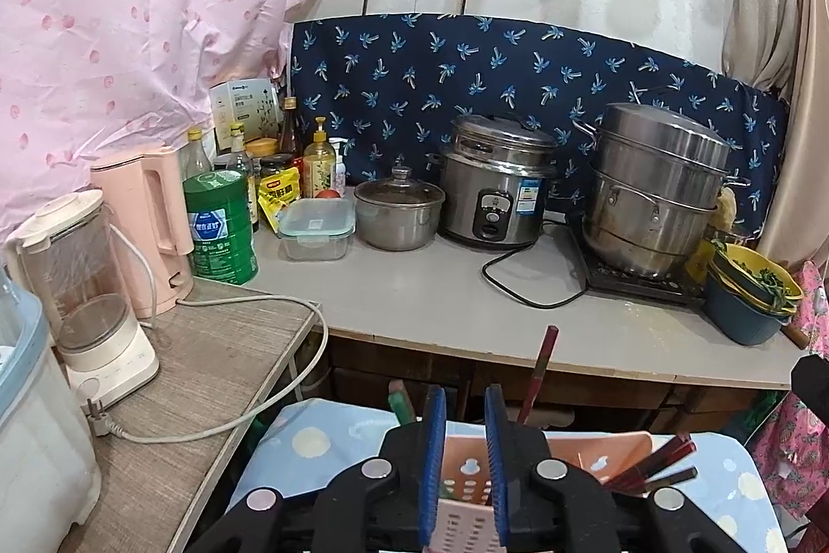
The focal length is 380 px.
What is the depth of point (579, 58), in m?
0.798
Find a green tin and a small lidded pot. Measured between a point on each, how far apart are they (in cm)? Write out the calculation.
Green tin: at (220, 226), depth ≈ 51.0 cm
Small lidded pot: at (399, 213), depth ≈ 71.8 cm
Offset across the image ≈ 26.8 cm
Depth offset = 71.8 - 51.0 = 20.8 cm
Total distance = √(offset across the image² + depth offset²) = √(26.8² + 20.8²) = 33.9 cm
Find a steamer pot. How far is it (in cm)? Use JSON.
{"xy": [656, 186], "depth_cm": 60.6}
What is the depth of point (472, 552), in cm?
29.0
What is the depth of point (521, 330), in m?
0.595
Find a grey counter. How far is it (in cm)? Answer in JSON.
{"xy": [464, 297], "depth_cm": 65.2}
